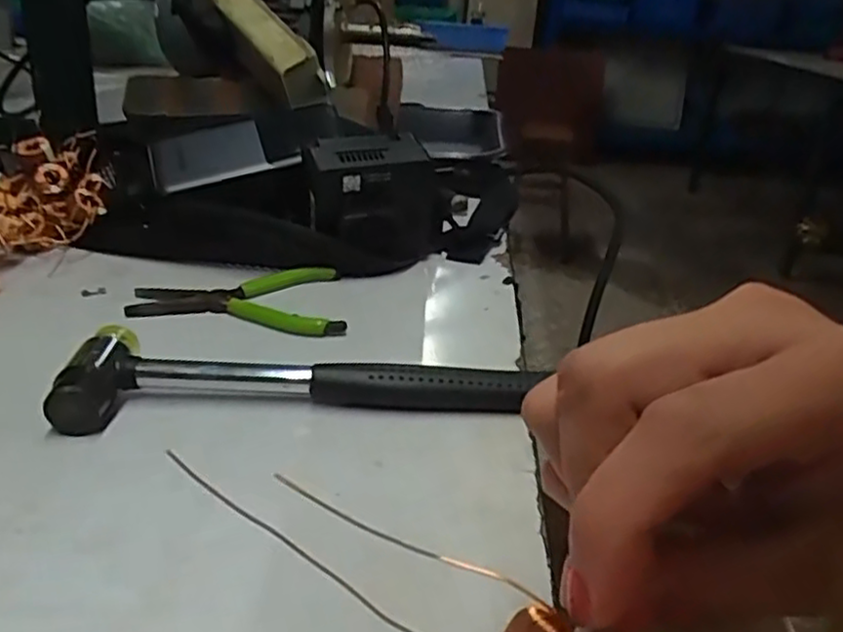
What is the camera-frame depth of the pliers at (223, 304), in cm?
40.7
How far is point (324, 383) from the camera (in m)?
0.310
